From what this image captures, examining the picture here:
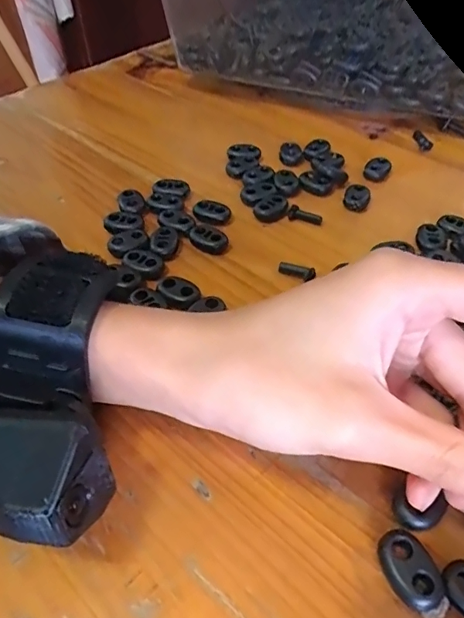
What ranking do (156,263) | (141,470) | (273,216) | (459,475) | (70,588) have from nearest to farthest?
(459,475)
(70,588)
(141,470)
(156,263)
(273,216)

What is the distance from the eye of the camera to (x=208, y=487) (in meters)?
0.169

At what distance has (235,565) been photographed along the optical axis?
15.2 cm

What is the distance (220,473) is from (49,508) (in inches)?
2.62

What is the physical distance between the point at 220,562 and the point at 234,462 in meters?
0.034

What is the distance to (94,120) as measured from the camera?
36.5 cm

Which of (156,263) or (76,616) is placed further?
(156,263)

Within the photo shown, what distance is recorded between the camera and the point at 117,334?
15.4 centimetres

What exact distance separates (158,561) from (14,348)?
83 mm

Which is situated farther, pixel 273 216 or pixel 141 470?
pixel 273 216

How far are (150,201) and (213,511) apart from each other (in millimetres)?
179

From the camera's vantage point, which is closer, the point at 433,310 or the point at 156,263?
the point at 433,310

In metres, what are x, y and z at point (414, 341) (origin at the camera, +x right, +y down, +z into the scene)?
(0.056, 0.010, 0.146)

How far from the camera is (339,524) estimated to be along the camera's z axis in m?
0.161

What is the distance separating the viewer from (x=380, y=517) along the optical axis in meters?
0.161

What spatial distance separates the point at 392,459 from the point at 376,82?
0.953ft

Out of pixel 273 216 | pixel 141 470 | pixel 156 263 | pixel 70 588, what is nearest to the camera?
pixel 70 588

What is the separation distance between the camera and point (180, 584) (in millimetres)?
147

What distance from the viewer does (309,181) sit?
293 mm

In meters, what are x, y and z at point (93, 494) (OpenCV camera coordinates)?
(-0.040, 0.053, 0.137)

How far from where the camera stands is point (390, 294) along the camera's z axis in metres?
0.131

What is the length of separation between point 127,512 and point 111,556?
0.57 inches

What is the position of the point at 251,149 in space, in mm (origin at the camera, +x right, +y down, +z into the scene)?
(13, -106, 316)
